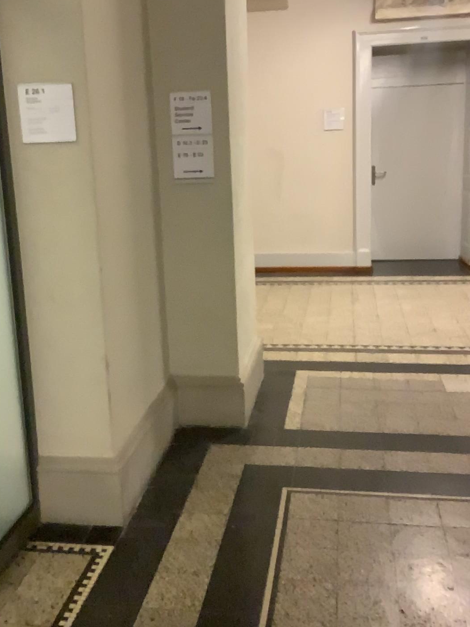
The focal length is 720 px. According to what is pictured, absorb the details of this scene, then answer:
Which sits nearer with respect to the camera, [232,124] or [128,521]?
[128,521]

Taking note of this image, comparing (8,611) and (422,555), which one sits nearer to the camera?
(8,611)

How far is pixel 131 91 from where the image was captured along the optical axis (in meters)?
3.25

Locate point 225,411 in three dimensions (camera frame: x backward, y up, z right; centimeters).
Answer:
(-381, -51, -5)

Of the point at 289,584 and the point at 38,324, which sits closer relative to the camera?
the point at 289,584

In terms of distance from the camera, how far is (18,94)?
2583 mm

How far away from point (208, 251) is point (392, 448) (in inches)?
52.5

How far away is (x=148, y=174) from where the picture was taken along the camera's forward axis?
341 cm

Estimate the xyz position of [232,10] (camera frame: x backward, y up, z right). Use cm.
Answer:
(-358, 156, -1)

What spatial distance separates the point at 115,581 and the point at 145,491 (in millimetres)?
609

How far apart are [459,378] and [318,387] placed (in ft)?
2.85

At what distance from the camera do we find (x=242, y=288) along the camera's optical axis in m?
3.80

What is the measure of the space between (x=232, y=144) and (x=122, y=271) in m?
1.11

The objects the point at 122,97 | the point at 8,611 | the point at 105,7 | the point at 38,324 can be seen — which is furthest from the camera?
the point at 122,97

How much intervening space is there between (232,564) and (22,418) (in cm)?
99

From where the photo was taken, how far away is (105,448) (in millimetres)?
2918

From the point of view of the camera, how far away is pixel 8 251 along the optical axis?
2.78 metres

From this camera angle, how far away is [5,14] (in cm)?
252

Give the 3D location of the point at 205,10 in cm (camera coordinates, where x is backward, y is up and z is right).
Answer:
(-335, 145, -14)

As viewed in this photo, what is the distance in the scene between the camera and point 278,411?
399 centimetres

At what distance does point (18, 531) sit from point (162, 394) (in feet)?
3.19

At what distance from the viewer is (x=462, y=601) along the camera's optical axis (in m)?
2.42

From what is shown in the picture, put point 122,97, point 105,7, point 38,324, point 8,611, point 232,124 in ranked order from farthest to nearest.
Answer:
1. point 232,124
2. point 122,97
3. point 38,324
4. point 105,7
5. point 8,611
